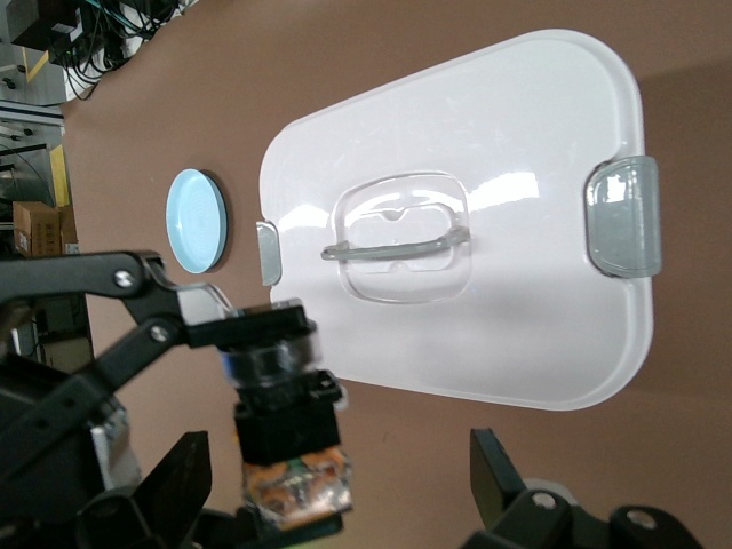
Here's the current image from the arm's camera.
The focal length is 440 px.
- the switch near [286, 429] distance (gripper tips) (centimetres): 2.6
